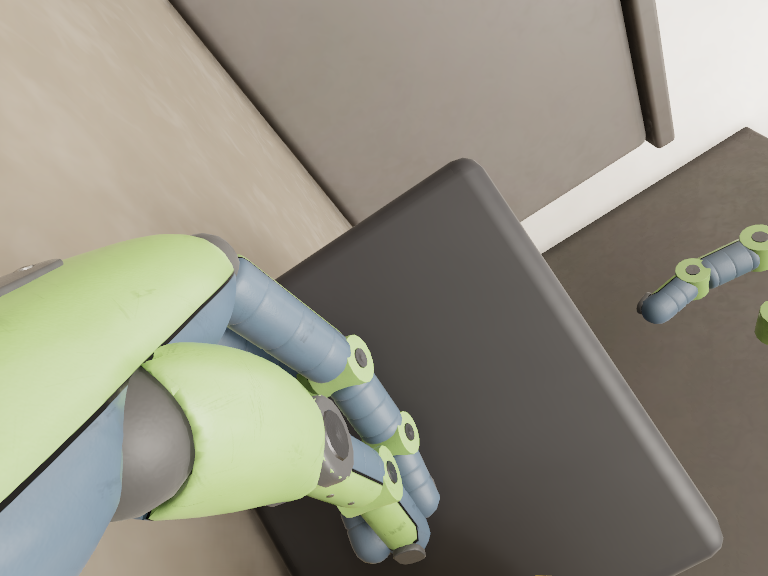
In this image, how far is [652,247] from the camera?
4.129ft

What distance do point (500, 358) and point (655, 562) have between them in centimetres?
9.1

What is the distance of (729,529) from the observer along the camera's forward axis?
2.914 ft

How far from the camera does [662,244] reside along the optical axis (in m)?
1.250

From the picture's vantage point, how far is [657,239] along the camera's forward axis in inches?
49.77

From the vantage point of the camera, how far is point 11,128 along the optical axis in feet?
0.761

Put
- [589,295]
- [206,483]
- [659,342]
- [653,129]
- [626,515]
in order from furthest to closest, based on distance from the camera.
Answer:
1. [589,295]
2. [659,342]
3. [653,129]
4. [626,515]
5. [206,483]

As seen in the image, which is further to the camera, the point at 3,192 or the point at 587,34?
the point at 587,34

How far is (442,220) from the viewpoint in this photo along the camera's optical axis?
0.210 m

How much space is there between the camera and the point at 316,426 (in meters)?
0.109

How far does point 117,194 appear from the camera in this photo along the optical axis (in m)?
0.281

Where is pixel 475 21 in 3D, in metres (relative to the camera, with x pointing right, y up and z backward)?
(0.136, 0.397, -0.794)

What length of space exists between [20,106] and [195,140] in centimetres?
20.9

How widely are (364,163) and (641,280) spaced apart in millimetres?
732

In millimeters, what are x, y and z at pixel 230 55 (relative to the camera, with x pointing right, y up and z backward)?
(-210, 318, -728)

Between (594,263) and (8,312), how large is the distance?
1.367 meters

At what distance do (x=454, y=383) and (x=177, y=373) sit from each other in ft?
0.472

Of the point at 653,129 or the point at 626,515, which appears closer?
the point at 626,515

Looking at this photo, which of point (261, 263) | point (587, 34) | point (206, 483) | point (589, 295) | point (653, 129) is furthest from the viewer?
point (589, 295)

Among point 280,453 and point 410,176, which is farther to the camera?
point 410,176

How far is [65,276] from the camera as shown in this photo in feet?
0.270

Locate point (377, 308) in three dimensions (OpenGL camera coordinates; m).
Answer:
(-0.003, -0.008, -0.214)

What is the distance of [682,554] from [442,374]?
0.107 m
